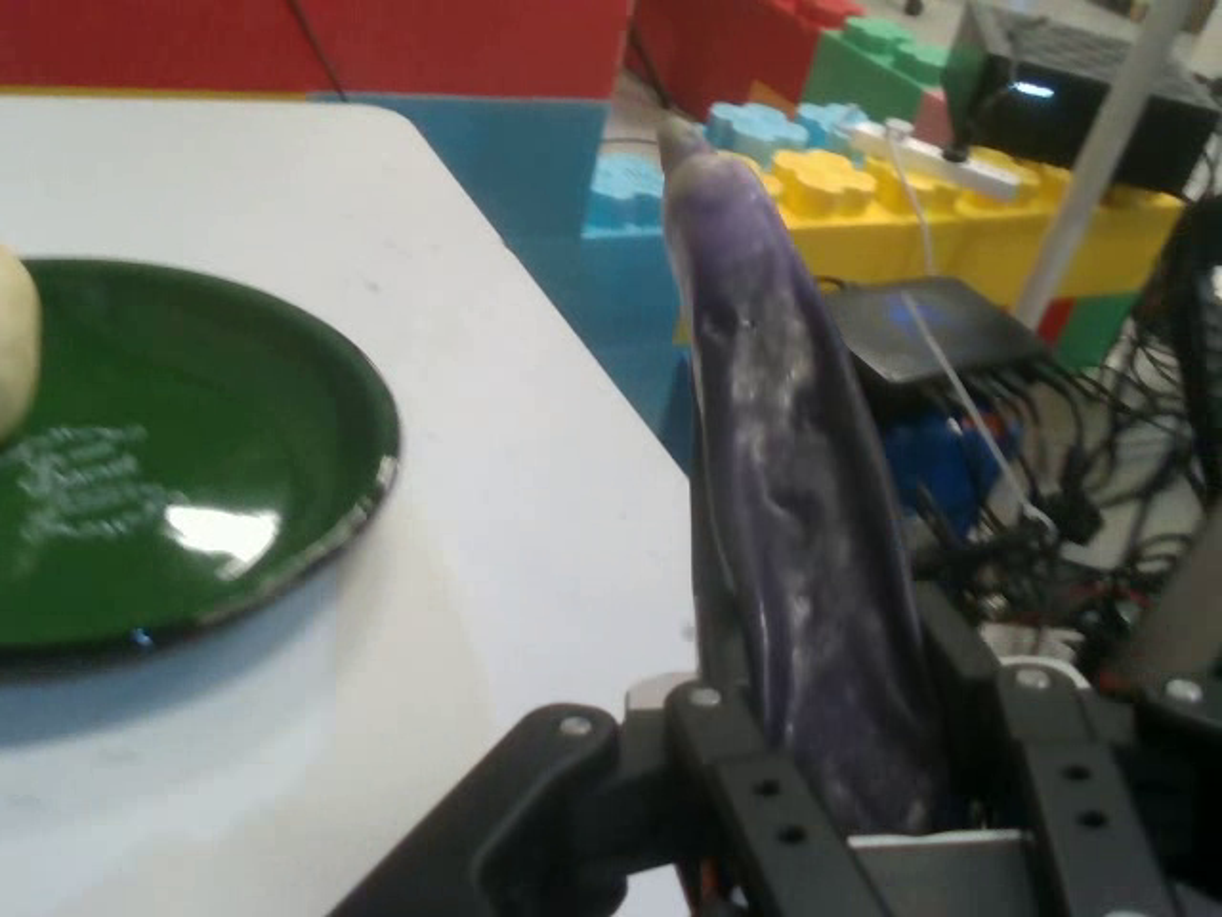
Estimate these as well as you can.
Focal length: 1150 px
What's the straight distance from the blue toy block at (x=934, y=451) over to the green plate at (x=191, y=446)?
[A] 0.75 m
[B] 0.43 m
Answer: [A] 0.75 m
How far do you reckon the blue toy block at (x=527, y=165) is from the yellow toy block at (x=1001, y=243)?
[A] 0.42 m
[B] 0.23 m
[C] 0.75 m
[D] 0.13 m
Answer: [C] 0.75 m
